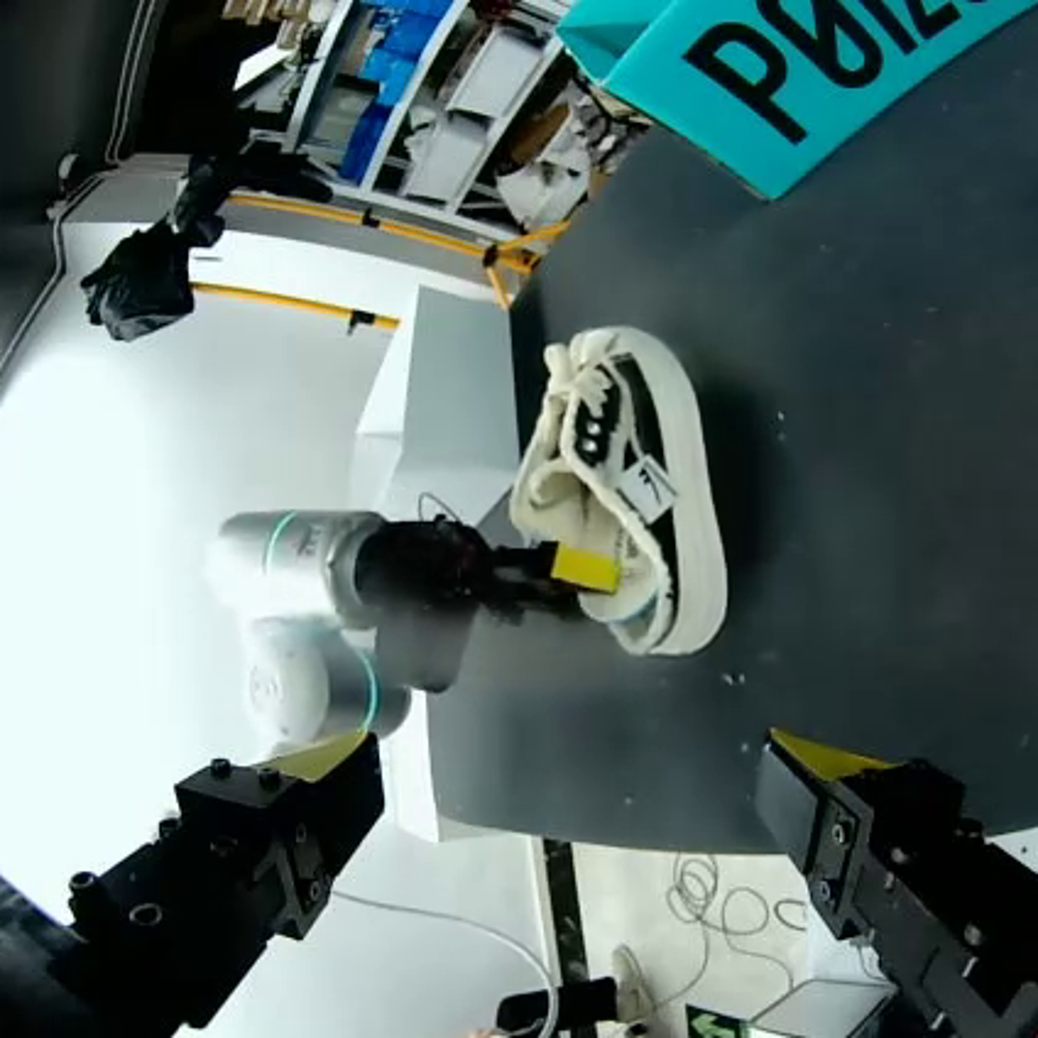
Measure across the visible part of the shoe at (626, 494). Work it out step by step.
Physical size ≈ 13.2 cm
Opposite edges: (513, 514), (708, 480)
Apparent size = √((708 - 513)² + (514 - 480)²) = 198 px
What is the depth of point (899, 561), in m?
0.216
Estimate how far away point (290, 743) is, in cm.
34.1
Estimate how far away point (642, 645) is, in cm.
30.1
